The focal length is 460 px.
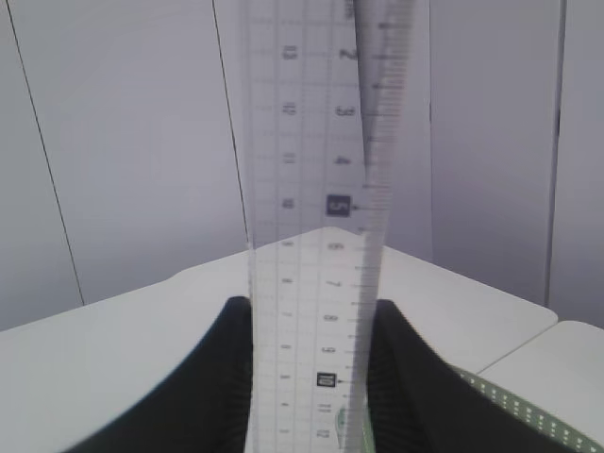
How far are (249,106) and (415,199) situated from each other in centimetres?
118.1

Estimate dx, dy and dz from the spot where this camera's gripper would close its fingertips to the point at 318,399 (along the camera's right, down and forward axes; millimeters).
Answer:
(2, 17, 0)

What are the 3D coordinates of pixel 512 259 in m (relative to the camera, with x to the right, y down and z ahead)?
(0.457, 0.103, 1.017)

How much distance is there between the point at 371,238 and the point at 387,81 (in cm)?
3.2

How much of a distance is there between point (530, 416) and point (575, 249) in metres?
0.582

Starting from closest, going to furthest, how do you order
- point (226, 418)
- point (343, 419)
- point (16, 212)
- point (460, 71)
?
point (226, 418) < point (343, 419) < point (16, 212) < point (460, 71)

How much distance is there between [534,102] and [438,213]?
0.391m

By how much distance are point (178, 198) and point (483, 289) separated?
2.076 ft

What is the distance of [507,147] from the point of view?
0.971 metres

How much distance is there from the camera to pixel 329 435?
0.127 m

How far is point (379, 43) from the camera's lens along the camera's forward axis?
8.5 cm

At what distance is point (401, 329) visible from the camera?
99 millimetres

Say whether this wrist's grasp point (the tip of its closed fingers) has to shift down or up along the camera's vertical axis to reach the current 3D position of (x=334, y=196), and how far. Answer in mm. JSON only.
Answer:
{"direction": "up", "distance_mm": 35}

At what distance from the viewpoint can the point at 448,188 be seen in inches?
45.34

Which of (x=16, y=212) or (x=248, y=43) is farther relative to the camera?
(x=16, y=212)

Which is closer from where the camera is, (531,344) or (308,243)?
(308,243)

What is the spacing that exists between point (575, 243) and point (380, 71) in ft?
3.087

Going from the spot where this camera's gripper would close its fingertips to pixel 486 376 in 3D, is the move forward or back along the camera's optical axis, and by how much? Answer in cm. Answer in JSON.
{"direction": "forward", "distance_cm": 46.2}

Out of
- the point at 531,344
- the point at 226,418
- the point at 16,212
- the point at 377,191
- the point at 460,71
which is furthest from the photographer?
the point at 460,71

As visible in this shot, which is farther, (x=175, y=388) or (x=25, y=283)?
(x=25, y=283)

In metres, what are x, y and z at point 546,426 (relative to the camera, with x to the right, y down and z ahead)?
(0.206, 0.181, 0.396)

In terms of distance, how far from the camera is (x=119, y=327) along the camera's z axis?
777mm

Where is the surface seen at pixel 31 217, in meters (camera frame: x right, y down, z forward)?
(-0.513, 0.011, 0.887)

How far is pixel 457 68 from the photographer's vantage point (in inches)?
40.80

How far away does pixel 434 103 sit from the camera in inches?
44.30

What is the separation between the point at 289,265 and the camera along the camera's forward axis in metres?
0.104

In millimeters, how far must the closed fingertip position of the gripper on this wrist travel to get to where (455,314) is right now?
655
